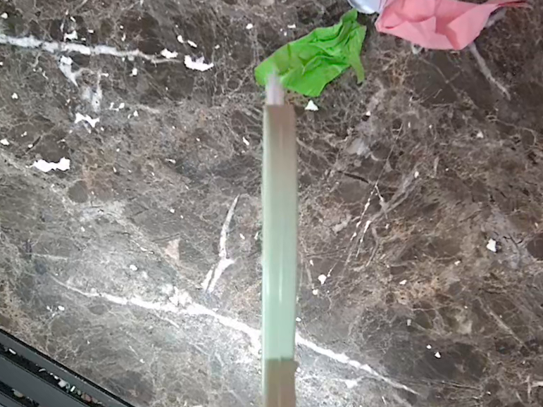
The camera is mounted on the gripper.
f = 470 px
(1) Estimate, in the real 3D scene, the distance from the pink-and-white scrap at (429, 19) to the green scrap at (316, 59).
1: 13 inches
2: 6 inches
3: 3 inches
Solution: 3
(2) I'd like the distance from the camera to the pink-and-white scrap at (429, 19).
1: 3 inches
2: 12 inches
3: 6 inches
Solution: 2
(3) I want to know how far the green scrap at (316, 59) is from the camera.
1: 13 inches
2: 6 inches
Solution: 1
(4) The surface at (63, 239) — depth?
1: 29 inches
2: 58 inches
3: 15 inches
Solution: 3
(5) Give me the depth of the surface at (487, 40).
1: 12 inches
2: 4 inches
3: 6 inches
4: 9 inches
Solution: 1
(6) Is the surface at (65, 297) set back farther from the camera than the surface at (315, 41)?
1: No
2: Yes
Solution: 2
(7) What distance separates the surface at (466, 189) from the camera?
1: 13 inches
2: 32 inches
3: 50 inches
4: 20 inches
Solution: 1
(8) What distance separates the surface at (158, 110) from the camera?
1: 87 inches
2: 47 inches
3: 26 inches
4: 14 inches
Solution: 4
